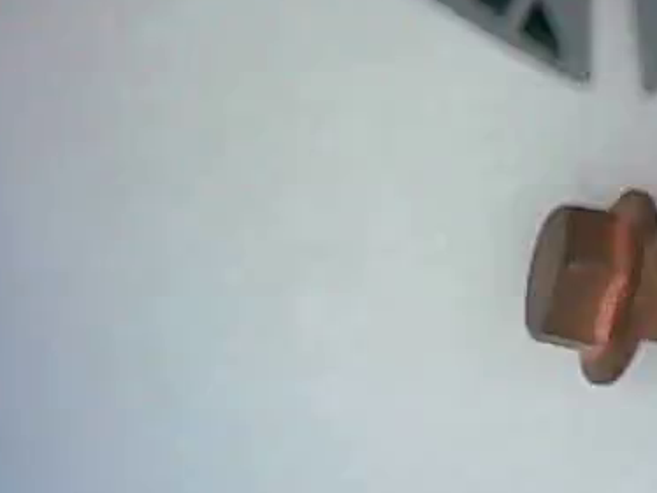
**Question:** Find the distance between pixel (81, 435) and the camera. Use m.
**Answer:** About 0.168 m.

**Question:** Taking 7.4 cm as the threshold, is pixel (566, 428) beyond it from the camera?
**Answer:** Yep.

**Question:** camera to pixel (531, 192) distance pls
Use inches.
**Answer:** About 7.5 in.

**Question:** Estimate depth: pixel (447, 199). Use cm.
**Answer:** About 18.9 cm.

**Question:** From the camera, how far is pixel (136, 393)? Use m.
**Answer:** About 0.171 m.

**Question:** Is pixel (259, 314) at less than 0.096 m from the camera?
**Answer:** Nope.

